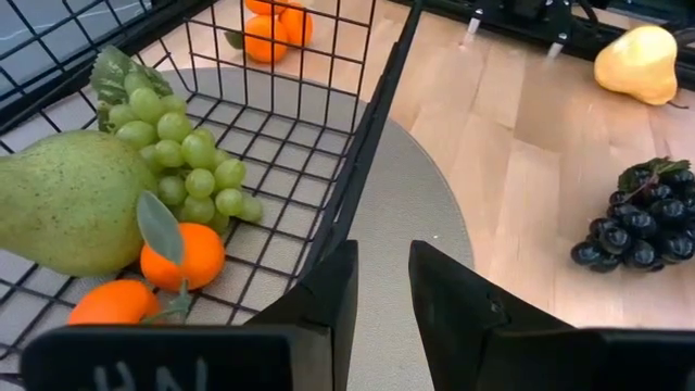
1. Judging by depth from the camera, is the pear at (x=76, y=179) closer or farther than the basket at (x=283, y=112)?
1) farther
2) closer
2)
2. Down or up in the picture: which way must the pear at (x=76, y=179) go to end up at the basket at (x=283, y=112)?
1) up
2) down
1)
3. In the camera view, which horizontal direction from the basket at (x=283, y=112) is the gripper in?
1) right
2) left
1)
